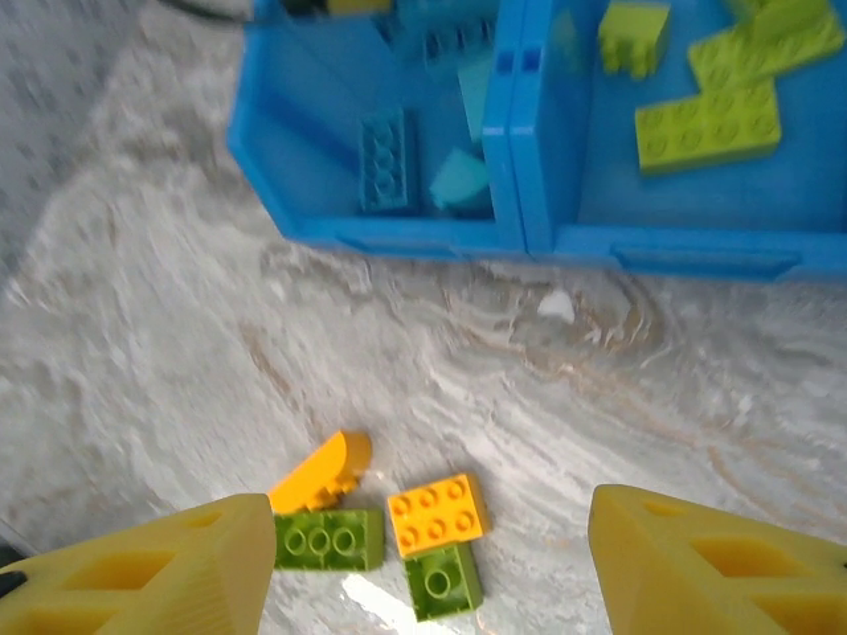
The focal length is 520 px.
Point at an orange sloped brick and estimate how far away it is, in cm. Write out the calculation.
Position in the image: (320, 471)
Endpoints: (282, 515), (370, 439)
Apparent span = sqrt((370 - 282)^2 + (515 - 439)^2) = 116 px
Actual span: about 6.5 cm
Depth = focal length * actual span / apparent span = 520 * 6.5 / 116 = 29.1 cm
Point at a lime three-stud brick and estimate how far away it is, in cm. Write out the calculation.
Position in the image: (328, 540)
Endpoints: (330, 509), (330, 570)
Apparent span = 570 - 509 = 61 px
Actual span: about 3.3 cm
Depth = focal length * actual span / apparent span = 520 * 3.3 / 61 = 28.1 cm
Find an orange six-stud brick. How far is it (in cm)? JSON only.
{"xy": [437, 513], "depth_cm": 27.1}
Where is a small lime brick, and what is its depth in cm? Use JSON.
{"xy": [444, 582], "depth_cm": 26.6}
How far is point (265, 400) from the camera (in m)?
0.355
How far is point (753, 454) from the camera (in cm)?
24.1
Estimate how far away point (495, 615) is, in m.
0.265
